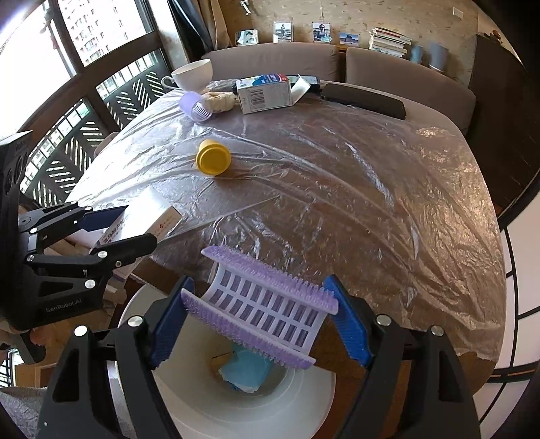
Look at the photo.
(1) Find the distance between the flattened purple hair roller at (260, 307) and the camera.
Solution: That's 9.5 cm.
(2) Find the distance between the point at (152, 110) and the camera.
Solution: That's 36.6 cm.
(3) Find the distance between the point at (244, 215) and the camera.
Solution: That's 17.8 cm.
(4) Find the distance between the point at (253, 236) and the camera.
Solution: That's 16.7 cm.
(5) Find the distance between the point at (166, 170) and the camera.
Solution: That's 23.3 cm.
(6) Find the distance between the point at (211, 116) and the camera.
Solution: That's 28.5 cm.
